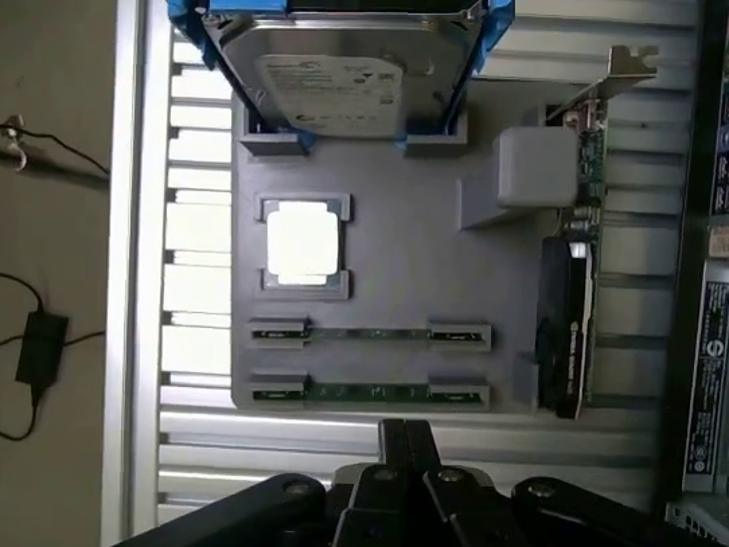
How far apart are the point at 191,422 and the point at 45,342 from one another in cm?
106.5

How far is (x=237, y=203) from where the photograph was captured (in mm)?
332

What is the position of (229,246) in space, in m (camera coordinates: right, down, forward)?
(-0.086, -0.017, 0.339)

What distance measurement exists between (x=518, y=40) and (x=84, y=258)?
1.15m

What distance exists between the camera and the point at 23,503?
123.7cm

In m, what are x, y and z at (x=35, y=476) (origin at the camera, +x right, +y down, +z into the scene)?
(-0.783, 0.483, 1.233)

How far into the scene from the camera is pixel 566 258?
10.11 inches

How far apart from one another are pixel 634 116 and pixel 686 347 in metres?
0.15

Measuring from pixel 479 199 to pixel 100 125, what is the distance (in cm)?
118.2

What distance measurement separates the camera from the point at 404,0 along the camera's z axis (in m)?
0.18

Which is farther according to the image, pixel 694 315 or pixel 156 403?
pixel 156 403

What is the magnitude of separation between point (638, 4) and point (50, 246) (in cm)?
126.0

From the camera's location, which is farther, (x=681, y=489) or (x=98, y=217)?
(x=98, y=217)

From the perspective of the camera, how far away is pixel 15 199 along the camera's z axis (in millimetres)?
1213

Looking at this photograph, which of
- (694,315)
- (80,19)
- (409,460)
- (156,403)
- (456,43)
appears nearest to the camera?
(409,460)

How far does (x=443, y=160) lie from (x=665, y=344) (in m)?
0.18

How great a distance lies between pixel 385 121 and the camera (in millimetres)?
290

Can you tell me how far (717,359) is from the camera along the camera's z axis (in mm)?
316

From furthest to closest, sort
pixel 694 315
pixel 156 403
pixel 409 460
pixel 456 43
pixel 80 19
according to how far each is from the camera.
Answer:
pixel 80 19
pixel 156 403
pixel 694 315
pixel 456 43
pixel 409 460

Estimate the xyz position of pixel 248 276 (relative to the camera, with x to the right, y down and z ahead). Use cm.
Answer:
(-7.3, 0.2, 33.2)

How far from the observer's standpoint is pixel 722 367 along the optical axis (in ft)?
1.04

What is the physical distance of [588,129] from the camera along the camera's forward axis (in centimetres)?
25.4
